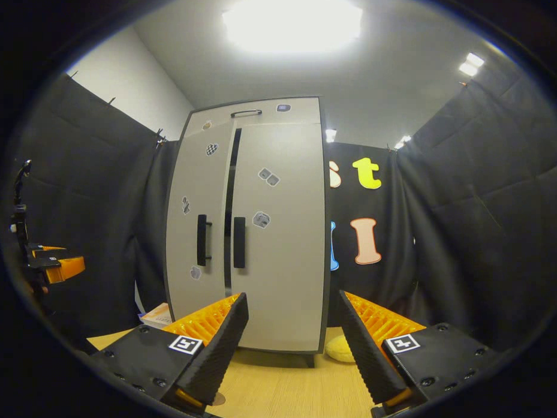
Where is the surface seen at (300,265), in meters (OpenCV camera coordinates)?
(0.053, 0.163, 0.461)

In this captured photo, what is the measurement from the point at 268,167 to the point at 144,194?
1.13 meters

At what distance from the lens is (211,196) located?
525mm

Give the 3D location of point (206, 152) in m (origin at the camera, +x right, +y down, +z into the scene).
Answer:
(-0.236, -0.210, 0.570)

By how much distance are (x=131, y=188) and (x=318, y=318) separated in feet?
4.50

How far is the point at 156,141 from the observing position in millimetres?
1295

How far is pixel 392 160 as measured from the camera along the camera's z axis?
1.22 m

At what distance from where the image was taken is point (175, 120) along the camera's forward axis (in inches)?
77.27

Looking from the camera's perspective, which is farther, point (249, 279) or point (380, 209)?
point (380, 209)

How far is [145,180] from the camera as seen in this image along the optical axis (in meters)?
1.17

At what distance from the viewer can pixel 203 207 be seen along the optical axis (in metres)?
0.53

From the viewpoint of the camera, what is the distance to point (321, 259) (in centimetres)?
46.1

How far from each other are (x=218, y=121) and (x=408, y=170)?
1.20 meters

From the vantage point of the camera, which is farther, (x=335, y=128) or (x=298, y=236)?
(x=335, y=128)

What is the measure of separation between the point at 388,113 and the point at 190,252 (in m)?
2.67

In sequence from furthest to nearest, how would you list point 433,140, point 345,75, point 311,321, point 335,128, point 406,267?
point 335,128 > point 345,75 > point 406,267 > point 433,140 > point 311,321

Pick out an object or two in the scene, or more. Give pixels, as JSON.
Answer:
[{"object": "bench", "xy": [280, 390]}]

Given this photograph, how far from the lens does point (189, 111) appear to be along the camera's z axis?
2.24m
